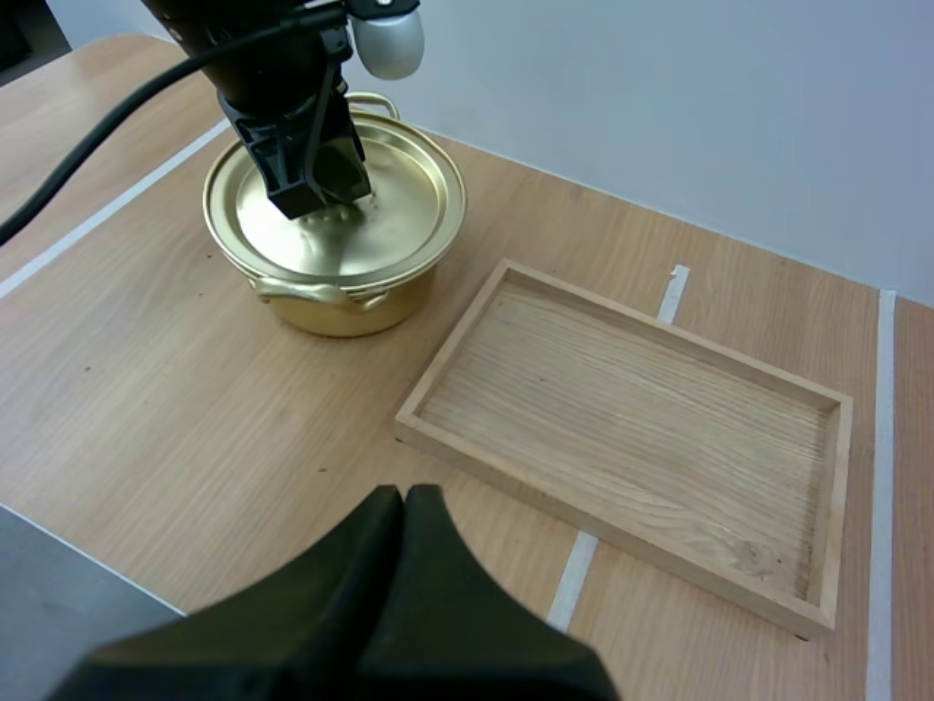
The z-distance from the camera to the wooden tray is 38.0 centimeters.
The overall length of the wooden tray works out to 26.1 centimeters.
